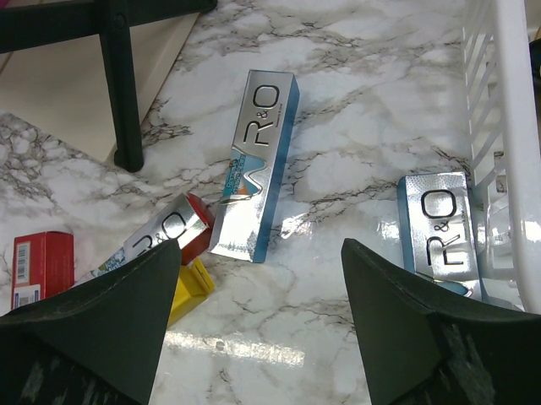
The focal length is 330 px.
Do you know how far the fingertips are from the silver-teal box at (241, 232)?
=> 157 mm
Along the gripper's forward direction, how far do the fingertips have left to the white basket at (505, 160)?
=> 32 mm
Hey, is the hand aimed at the white basket to within about 50 mm?
=> no
